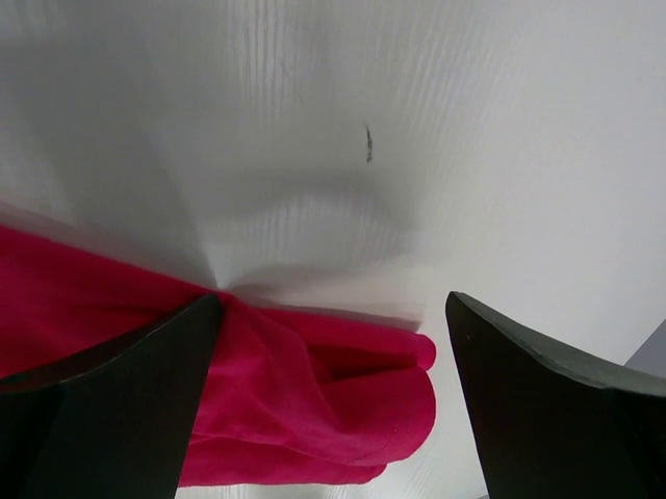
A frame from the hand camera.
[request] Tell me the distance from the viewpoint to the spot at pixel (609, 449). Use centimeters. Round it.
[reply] roughly 6 centimeters
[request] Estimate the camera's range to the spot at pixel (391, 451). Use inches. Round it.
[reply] roughly 7 inches
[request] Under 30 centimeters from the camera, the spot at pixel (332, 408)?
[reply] yes
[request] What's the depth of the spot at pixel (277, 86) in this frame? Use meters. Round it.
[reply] roughly 0.12 meters
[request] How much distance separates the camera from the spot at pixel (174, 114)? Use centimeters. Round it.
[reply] roughly 12 centimeters
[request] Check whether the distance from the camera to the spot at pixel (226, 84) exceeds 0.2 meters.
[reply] no
